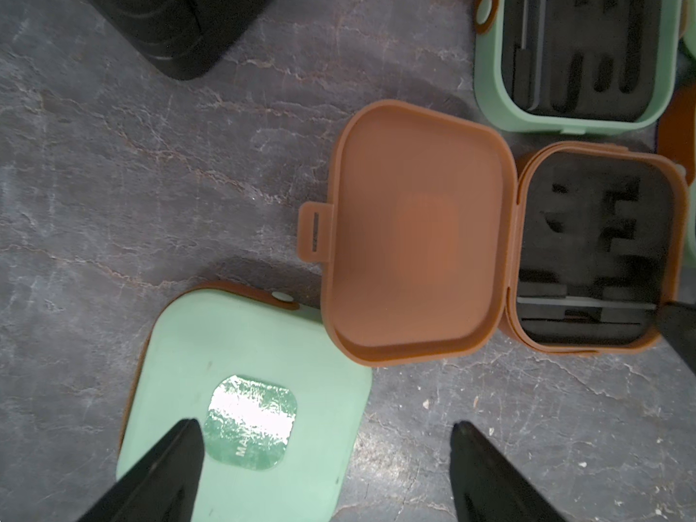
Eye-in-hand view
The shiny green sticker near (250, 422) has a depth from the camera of 153mm.
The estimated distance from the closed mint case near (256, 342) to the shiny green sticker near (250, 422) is 36mm.
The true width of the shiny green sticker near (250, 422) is 40mm.
